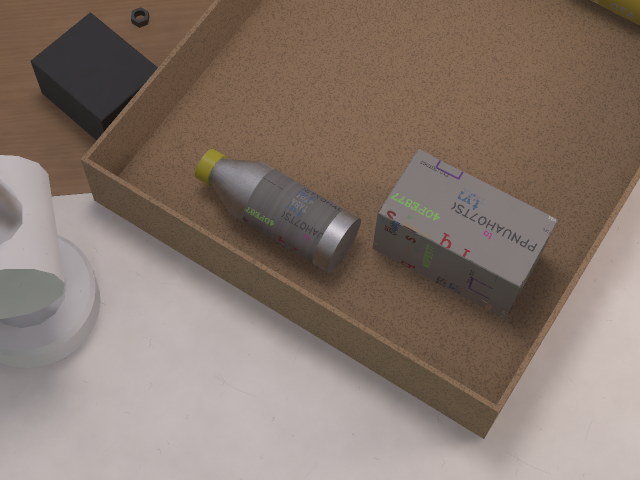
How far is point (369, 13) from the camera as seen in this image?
1.14m

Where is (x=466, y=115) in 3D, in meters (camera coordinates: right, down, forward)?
(0.136, -0.116, 1.088)

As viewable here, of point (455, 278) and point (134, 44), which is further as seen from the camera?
point (134, 44)

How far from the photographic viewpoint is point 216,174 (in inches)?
39.82

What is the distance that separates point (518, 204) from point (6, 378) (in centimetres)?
44.9

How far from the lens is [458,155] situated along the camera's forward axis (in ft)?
3.51

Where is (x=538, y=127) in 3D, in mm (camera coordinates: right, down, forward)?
(203, -104, 1084)

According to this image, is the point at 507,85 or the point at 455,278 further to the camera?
the point at 507,85

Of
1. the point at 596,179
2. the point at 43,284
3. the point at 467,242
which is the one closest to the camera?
the point at 43,284

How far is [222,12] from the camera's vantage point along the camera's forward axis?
1068 millimetres

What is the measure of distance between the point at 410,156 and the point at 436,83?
84mm

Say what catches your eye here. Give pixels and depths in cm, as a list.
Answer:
- nut [140, 13]: 112.7 cm

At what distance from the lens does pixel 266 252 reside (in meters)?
1.02

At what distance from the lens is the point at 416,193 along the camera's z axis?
97.2 centimetres

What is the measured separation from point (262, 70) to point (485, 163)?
0.23m

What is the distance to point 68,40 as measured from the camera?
3.446 feet

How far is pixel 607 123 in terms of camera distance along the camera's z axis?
1088 mm

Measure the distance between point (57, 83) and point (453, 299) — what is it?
0.40m
